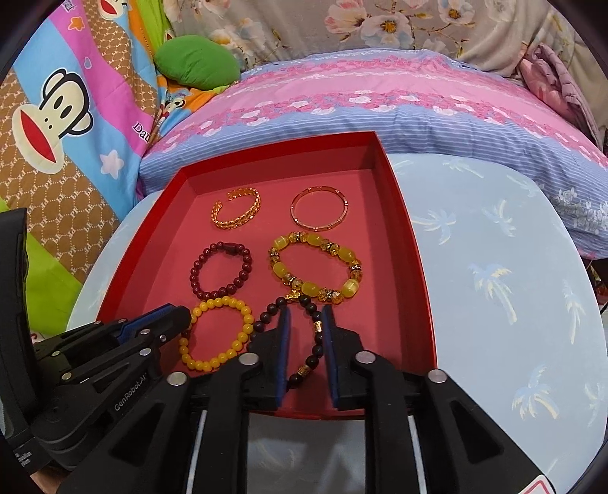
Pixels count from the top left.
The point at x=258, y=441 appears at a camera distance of 11 cm.
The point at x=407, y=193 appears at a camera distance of 21 cm.
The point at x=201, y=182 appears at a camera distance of 28 cm.
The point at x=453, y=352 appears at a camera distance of 12 cm.
